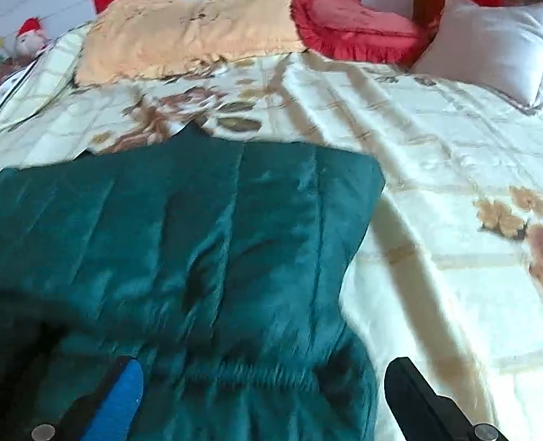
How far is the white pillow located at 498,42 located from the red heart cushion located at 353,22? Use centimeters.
approx 38.6 centimeters

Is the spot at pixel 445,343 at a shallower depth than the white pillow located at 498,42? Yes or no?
Yes.

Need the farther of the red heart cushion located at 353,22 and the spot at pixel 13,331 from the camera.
The red heart cushion located at 353,22 is farther.

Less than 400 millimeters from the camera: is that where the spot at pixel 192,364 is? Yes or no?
Yes.

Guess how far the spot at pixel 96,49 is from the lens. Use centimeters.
It's about 86.4 centimeters away.

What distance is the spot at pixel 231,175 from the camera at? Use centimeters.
That's 23.9 centimeters.

